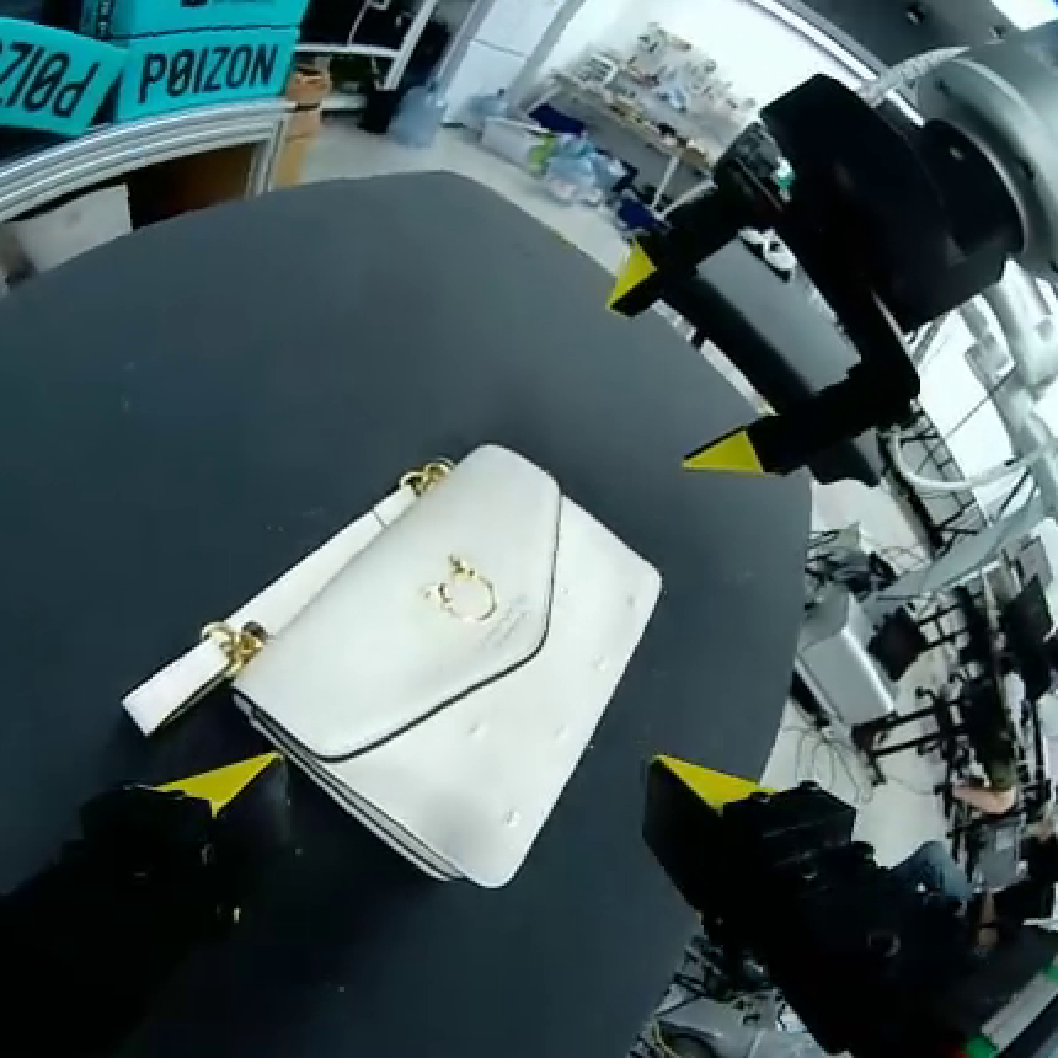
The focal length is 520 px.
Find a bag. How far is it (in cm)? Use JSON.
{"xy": [436, 658], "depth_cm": 22.2}
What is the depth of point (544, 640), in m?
0.25
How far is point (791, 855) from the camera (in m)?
0.06
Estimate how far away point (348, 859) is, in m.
0.22
